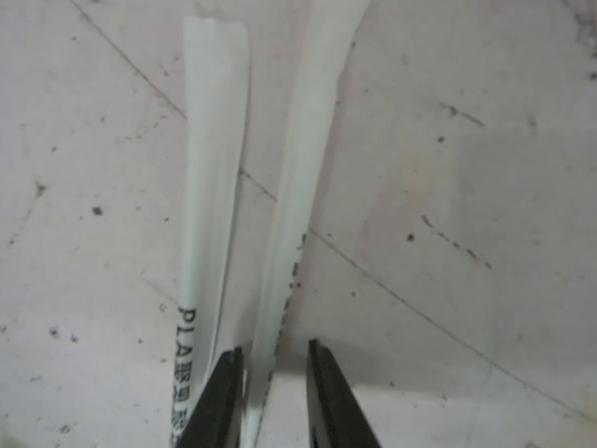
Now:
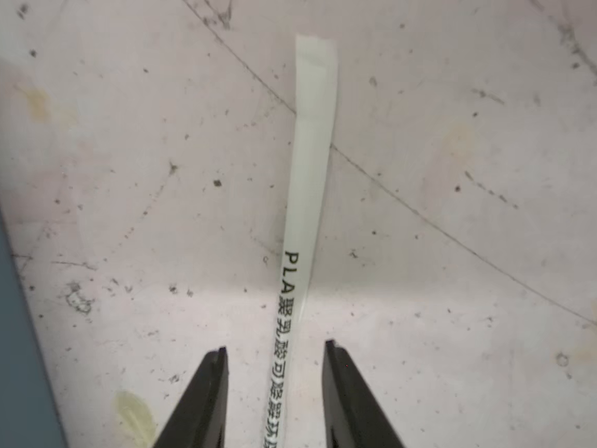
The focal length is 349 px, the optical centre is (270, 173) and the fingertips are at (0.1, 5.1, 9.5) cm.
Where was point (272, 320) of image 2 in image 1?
[171, 380]
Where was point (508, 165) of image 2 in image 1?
[482, 210]
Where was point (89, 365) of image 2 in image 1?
out of view
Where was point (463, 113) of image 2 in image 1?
[424, 136]
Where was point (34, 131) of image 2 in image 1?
out of view
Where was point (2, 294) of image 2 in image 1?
out of view
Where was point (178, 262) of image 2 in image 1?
[57, 302]
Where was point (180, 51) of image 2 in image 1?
[35, 32]
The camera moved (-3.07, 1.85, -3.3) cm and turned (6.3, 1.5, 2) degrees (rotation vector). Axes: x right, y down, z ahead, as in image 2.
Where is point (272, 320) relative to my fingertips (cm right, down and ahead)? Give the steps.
In image 1: (171, 380)
Lens distortion: small
Without the rotation = (171, 380) rotated by (-6.3, -1.5, -2) degrees = (162, 442)
Disparity in y = 442 - 320 = 122 px
Pixels from centre = 442 - 173 = 269 px
Depth = (focal length × move down - pixels from centre × move ahead) / disparity = (349 × 1.85 - 269 × (-3.3)) / 122 = (645.65 - (-887.7)) / 122 = 1533.35 / 122 = 12.6 cm
Right of the camera ≈ 0.1 cm
Down from the camera ≈ 4.9 cm
From the fingertips = (right, down, depth) - fingertips = (0.1, 4.9, 12.6) - (0.1, 5.1, 9.5) = (0.0, -0.2, 3.1) cm
If I closed now, would that point be between the fingertips? no
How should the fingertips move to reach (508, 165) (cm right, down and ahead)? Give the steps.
In image 1: (482, 210)
Lens distortion: small
Without the rotation = (482, 210) rotated by (-6.3, -1.5, -2) degrees = (475, 241)
Disparity in y = 241 - 165 = 76 px
Pixels from centre = 241 - 173 = 68 px
Depth = (focal length × move down - pixels from centre × move ahead) / disparity = (349 × 1.85 - 68 × (-3.3)) / 76 = (645.65 - (-224.4)) / 76 = 870.05 / 76 = 11.4 cm
Right of the camera = (x - centre x) × depth / focal length = (508 - 270) × 11.4 / 349 = 7.8 cm
Down from the camera = (y - centre y) × depth / focal length = (165 - 173) × 11.4 / 349 = -0.3 cm
From the fingertips = (right, down, depth) - fingertips = (7.8, -0.3, 11.4) - (0.1, 5.1, 9.5) = (7.7, -5.4, 1.9) cm
If I closed now, would that point be between the fingertips? no
